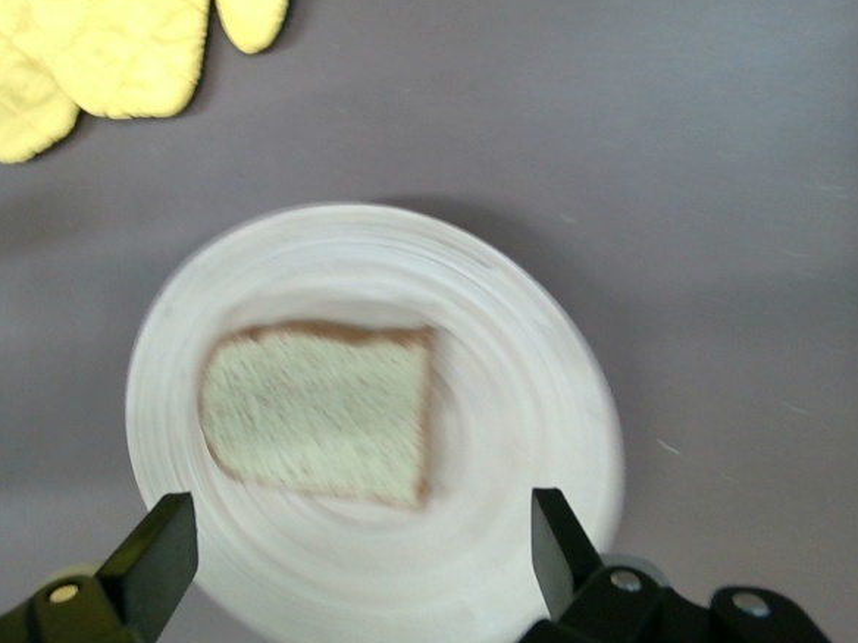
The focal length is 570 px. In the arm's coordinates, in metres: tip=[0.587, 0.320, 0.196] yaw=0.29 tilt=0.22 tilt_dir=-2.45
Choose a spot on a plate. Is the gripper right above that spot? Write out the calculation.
Plate: pixel (318, 570)
Going straight down, the gripper lands at: (439, 341)
Error right in the image ~ -0.080 m
Error up in the image ~ -0.164 m
Image right, in the arm's axes = (cos(yaw), sin(yaw)) = (cos(0.29), sin(0.29)) = (0.958, 0.286)
Image up, in the arm's axes = (-sin(yaw), cos(yaw)) = (-0.286, 0.958)
Move = error right * image right + error up * image up = -0.080 * (0.958, 0.286) + (-0.164) * (-0.286, 0.958) = (-0.030, -0.180) m
Goal = tip + move = (0.587, 0.320) + (-0.030, -0.180) = (0.557, 0.140) m
Length of the move = sqrt((-0.030)**2 + (-0.180)**2) = 0.182 m
Lined up (within 0.02 m)? 0.182 >= 0.02, so no
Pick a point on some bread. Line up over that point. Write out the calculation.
Bread: pixel (315, 408)
Going straight down, the gripper lands at: (439, 341)
Error right in the image ~ -0.077 m
Error up in the image ~ -0.049 m
Image right, in the arm's axes = (cos(yaw), sin(yaw)) = (cos(0.29), sin(0.29)) = (0.958, 0.286)
Image up, in the arm's axes = (-sin(yaw), cos(yaw)) = (-0.286, 0.958)
Move = error right * image right + error up * image up = -0.077 * (0.958, 0.286) + (-0.049) * (-0.286, 0.958) = (-0.060, -0.069) m
Goal = tip + move = (0.587, 0.320) + (-0.060, -0.069) = (0.527, 0.251) m
Length of the move = sqrt((-0.060)**2 + (-0.069)**2) = 0.091 m
Lined up to begin with (within 0.02 m)? 0.091 >= 0.02, so no
